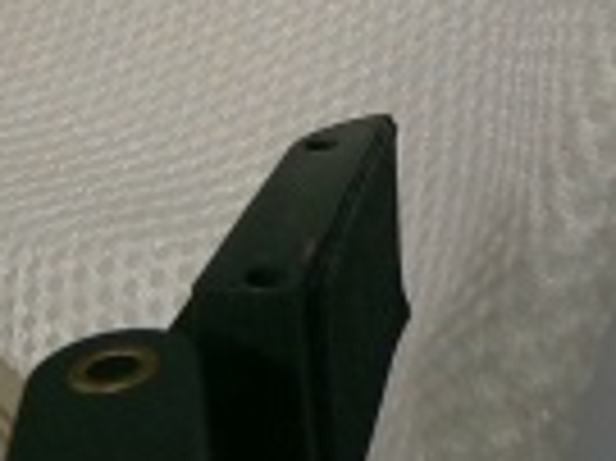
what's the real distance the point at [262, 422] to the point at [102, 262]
The actual distance between the point at [262, 422] and the point at [102, 262] is close to 0.102 m.
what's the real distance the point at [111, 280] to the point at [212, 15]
The actual distance between the point at [111, 280] and the point at [212, 15] is close to 0.055 m.
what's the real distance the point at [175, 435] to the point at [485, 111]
The actual distance between the point at [175, 435] and the point at [485, 111] is close to 0.093 m.
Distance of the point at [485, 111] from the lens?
The point at [485, 111] is at a depth of 0.148 m.
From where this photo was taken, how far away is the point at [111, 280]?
The camera sees the point at [111, 280] at a depth of 0.171 m.
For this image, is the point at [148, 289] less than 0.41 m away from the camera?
Yes
